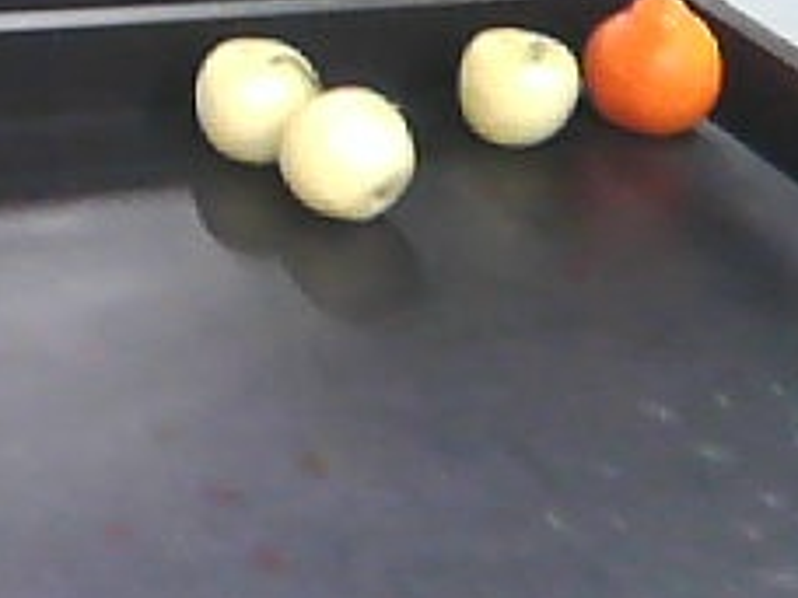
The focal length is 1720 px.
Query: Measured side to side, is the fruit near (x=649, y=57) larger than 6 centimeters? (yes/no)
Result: Yes.
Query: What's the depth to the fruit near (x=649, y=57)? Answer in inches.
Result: 46.1 inches from the camera.
